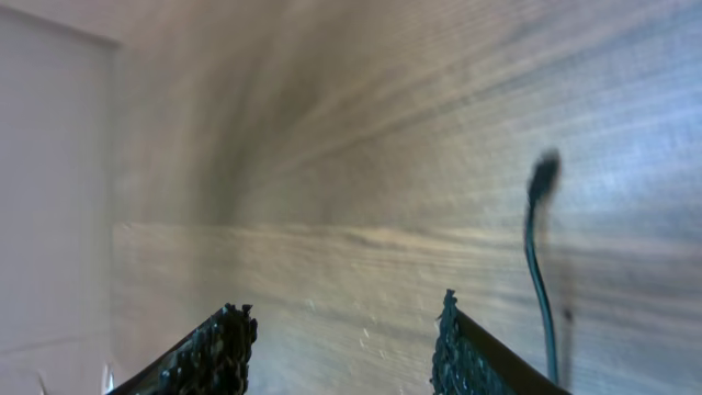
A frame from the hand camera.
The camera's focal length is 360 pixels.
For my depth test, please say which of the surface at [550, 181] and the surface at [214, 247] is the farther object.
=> surface at [214, 247]
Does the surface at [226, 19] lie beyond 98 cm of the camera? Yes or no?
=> No.
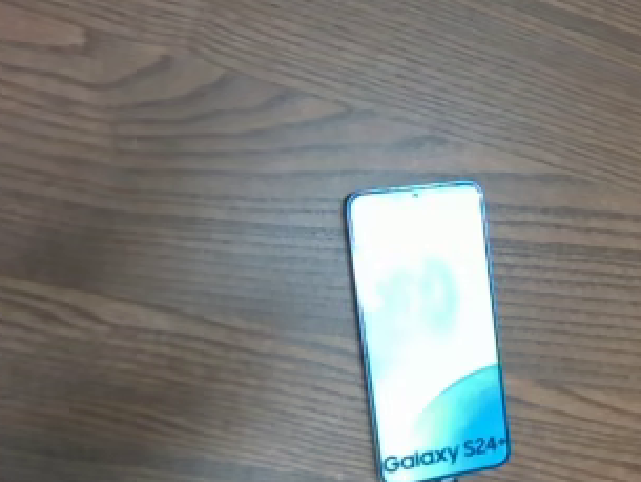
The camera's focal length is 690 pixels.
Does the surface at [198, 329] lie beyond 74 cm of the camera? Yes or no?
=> No.
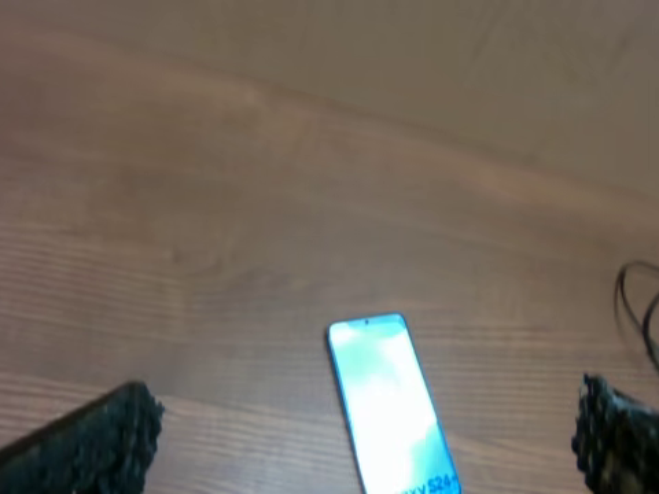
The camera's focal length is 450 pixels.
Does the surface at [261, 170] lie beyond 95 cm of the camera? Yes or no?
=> No.
